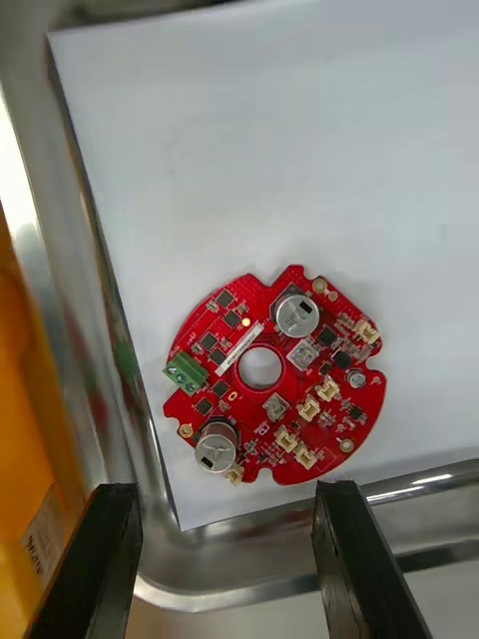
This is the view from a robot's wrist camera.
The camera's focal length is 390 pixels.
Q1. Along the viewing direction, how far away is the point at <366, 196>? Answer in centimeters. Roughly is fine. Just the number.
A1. 16

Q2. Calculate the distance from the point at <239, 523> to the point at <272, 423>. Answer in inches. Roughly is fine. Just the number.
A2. 2

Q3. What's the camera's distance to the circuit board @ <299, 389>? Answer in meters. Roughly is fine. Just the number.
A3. 0.17

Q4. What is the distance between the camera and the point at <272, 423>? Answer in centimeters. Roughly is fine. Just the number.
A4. 17

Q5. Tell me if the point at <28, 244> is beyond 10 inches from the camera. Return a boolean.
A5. false

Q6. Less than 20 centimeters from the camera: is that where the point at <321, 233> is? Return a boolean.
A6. true

